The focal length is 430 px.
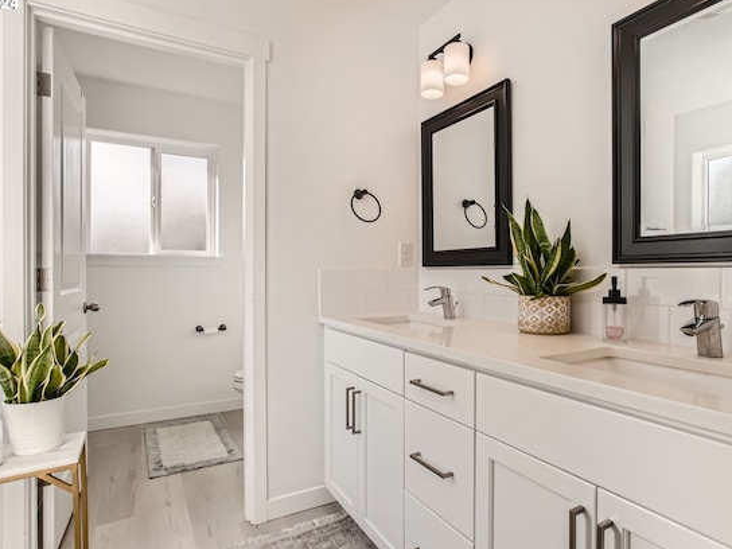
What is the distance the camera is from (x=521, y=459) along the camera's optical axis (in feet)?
3.06

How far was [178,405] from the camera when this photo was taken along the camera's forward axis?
3.24 meters

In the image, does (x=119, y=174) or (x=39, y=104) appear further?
(x=119, y=174)

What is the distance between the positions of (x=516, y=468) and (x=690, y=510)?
36 centimetres

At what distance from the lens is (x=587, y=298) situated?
4.67ft

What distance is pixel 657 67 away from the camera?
1.20 meters

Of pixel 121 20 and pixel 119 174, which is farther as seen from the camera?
pixel 119 174

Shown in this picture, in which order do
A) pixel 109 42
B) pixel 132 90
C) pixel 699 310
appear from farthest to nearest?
pixel 132 90 > pixel 109 42 > pixel 699 310

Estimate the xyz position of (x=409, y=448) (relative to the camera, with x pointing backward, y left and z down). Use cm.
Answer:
(-134, -14, 55)

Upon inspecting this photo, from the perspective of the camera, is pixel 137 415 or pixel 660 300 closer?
pixel 660 300

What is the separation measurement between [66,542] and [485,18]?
9.15ft

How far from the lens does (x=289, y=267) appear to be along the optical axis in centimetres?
196

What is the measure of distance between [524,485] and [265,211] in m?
1.45

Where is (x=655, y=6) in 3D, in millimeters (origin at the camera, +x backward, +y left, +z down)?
(-1189, -824, -762)

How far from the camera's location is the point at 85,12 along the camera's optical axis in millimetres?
1613

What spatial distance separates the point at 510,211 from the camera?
5.71 feet

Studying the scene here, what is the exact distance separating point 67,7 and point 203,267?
1.96 metres

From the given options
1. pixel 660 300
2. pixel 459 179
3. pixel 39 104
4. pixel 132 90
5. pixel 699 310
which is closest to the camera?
pixel 699 310

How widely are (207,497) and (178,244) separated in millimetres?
1897

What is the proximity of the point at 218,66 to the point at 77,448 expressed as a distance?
2.35m

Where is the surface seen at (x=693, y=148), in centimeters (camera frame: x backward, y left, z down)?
(-113, -89, -34)

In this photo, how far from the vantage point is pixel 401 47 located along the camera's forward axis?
7.31ft

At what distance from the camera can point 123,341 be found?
3.08 metres
